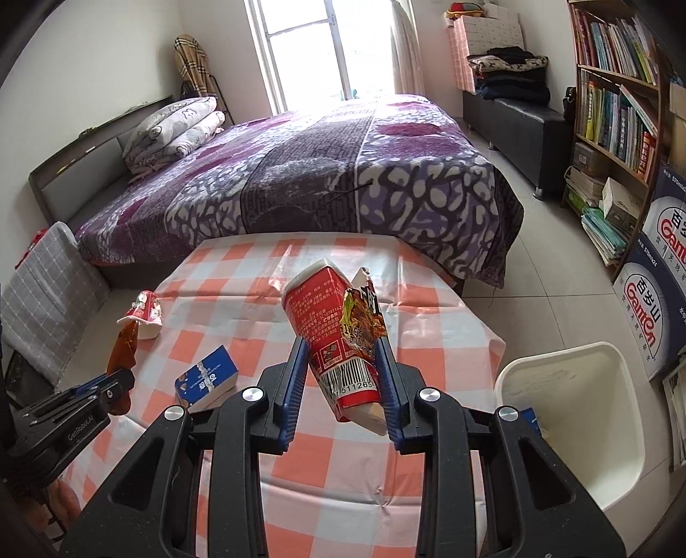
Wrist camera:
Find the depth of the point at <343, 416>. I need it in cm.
It's 10.0 centimetres away.
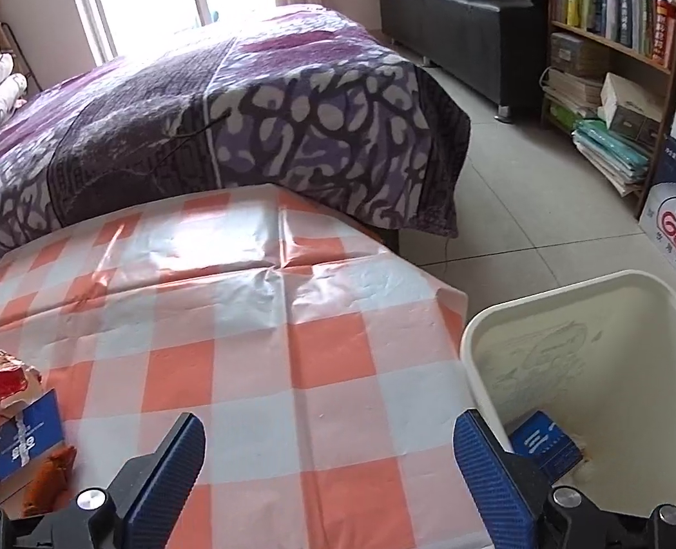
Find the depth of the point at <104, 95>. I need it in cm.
It's 62.2 centimetres away.
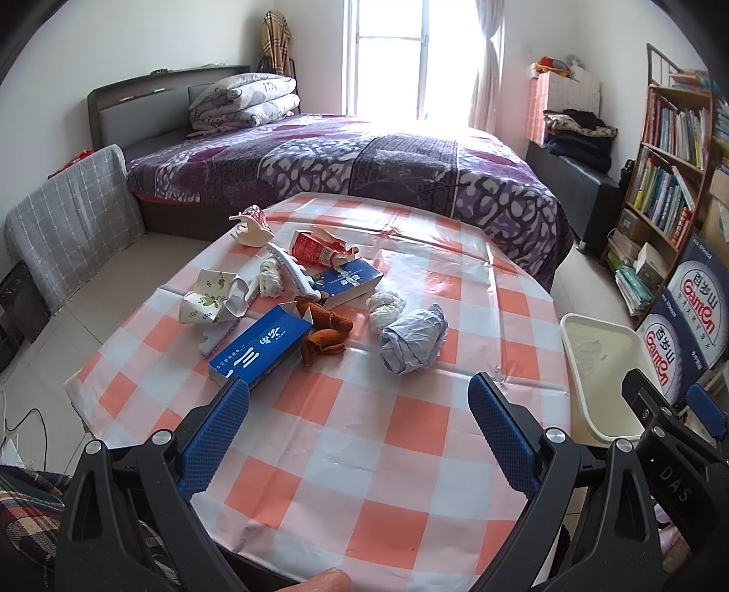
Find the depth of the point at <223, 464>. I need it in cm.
It's 20.5 centimetres away.
